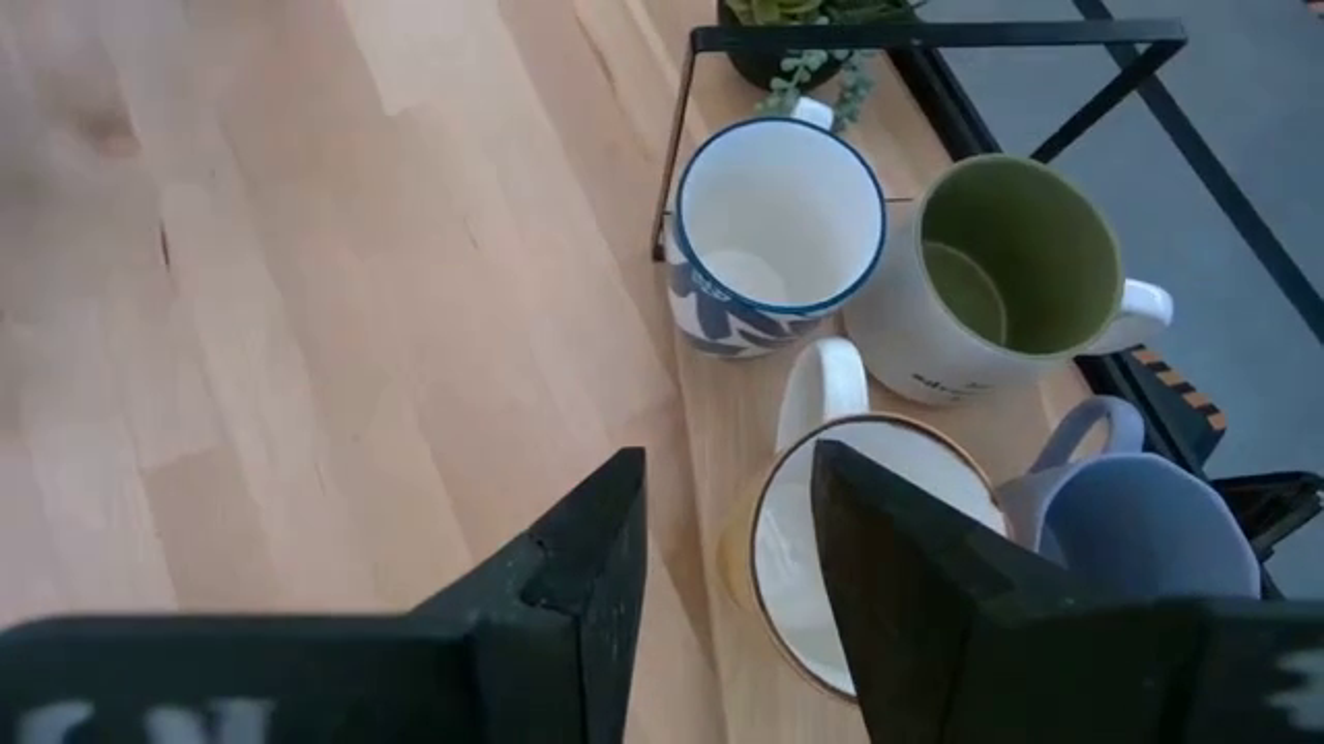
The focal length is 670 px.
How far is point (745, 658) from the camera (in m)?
0.32
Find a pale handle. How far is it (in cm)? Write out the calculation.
Position in the image: (1142, 319)
Endpoints: (1119, 350), (1157, 286)
Span in pixels = sqrt((1157 - 1119)^2 + (350 - 286)^2) = 74 px
Real span: about 3.7 cm
Depth = focal length * real span / span in pixels = 670 * 3.7 / 74 = 33.5 cm
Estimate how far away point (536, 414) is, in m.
0.39
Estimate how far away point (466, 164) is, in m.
0.43
